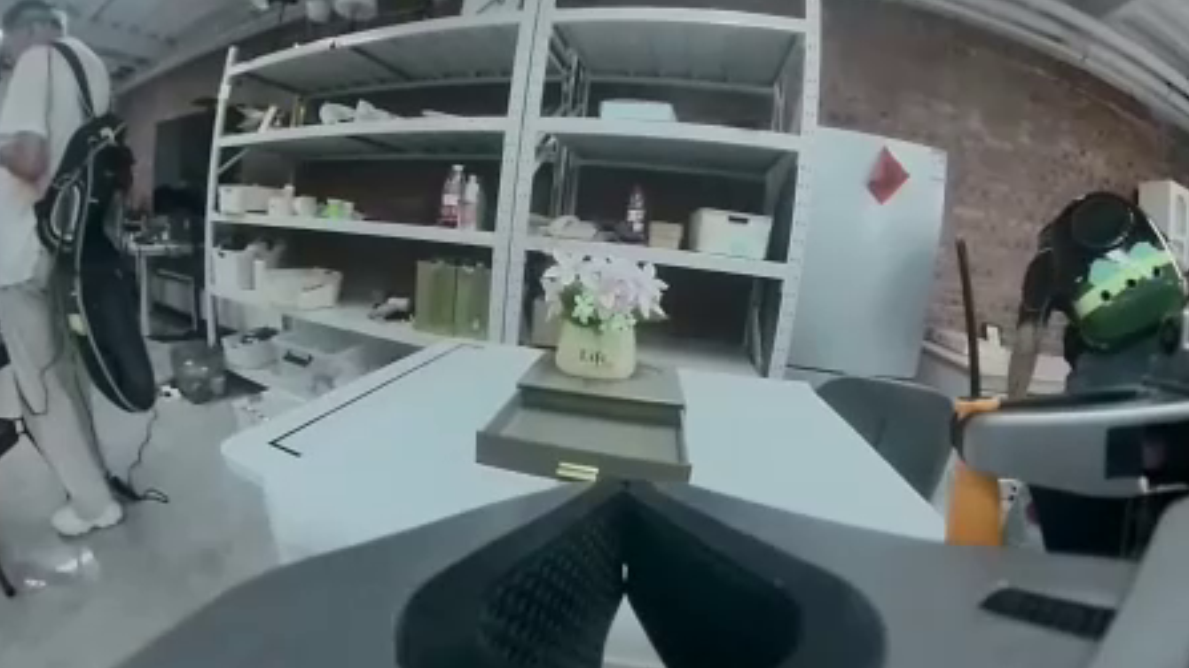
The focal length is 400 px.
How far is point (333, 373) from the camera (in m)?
1.64
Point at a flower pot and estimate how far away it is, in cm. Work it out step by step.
Pixel: (594, 355)
Edges: (558, 346), (634, 357)
Span in pixels = √((634 − 558)² + (357 − 346)²) = 77 px
Real span ≈ 11.6 cm
Depth = focal length × real span / span in pixels = 400 × 11.6 / 77 = 60.3 cm
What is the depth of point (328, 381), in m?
1.64
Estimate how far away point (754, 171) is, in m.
1.73
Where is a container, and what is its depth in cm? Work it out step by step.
Pixel: (714, 230)
Edges: (689, 227), (768, 239)
Span in pixels = √((768 − 689)² + (239 − 227)²) = 80 px
Real span ≈ 26.8 cm
Depth = focal length × real span / span in pixels = 400 × 26.8 / 80 = 134.0 cm
